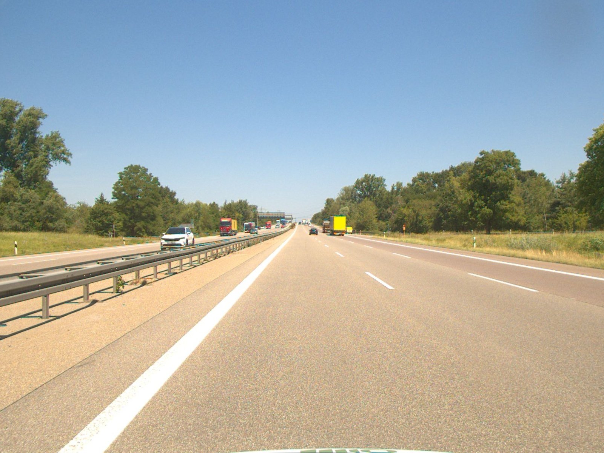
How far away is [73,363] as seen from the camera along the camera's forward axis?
22.7 ft

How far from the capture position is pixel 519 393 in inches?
222

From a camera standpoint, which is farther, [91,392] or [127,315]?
[127,315]

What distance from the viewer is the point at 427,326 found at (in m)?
9.61

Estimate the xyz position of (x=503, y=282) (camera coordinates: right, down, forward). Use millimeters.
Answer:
(5929, 1567, 17784)

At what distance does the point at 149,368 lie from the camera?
659 centimetres

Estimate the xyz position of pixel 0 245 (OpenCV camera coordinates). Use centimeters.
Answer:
(-2933, 171, 6005)

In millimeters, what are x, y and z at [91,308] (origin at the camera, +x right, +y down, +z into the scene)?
(-4000, 1478, 11698)

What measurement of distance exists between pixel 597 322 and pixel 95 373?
809 cm

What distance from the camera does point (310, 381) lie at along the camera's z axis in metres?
6.09

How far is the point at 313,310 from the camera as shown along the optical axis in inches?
440

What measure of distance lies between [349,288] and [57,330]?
7959 mm

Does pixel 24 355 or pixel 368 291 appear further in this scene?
pixel 368 291

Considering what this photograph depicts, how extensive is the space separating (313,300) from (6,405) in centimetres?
818

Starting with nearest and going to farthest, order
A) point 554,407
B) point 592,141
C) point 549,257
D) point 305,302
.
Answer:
point 554,407 < point 305,302 < point 549,257 < point 592,141

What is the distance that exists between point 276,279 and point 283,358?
11.1 m

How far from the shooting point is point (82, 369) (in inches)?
257

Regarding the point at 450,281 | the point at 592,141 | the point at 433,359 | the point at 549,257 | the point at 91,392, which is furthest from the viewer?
the point at 592,141

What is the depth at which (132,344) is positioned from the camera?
7.90 metres

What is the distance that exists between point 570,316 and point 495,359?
15.0 feet

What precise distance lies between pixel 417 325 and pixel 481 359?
2.46m

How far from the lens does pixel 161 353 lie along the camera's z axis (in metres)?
7.44

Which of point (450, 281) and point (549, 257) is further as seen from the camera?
point (549, 257)
